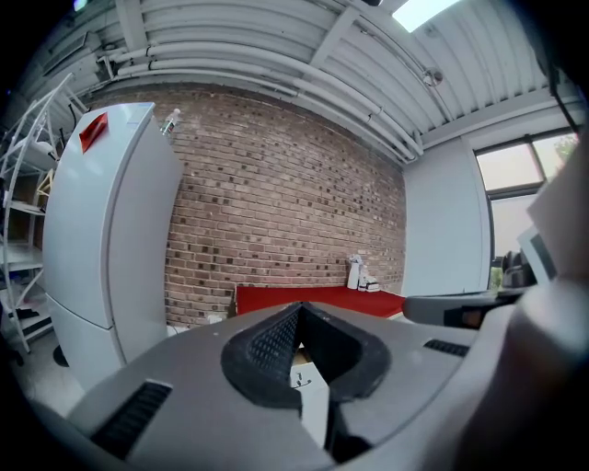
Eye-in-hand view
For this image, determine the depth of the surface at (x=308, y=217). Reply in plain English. The camera is 116.5 centimeters from the surface at (x=308, y=217).
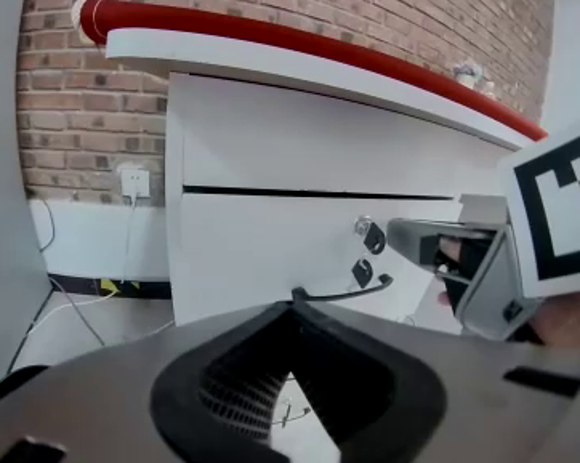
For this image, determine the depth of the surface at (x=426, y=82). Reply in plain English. The camera is 11.7 centimeters from the surface at (x=426, y=82).
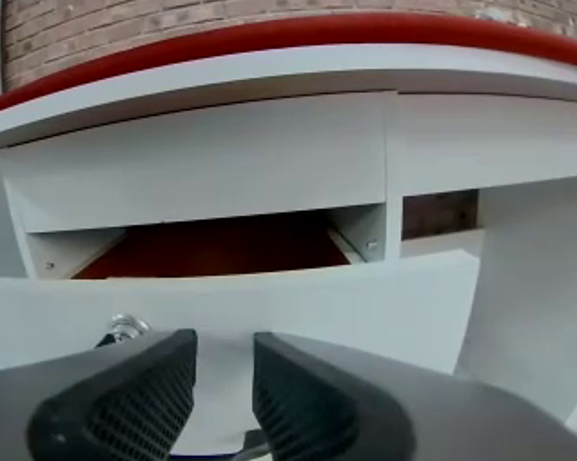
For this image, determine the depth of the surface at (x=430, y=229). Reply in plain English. The camera is 89.8 centimeters from the surface at (x=430, y=229).
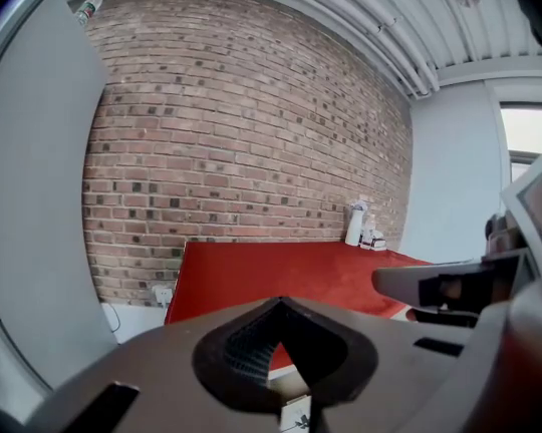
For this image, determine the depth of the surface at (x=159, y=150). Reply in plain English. The camera is 55.5 centimeters from the surface at (x=159, y=150).
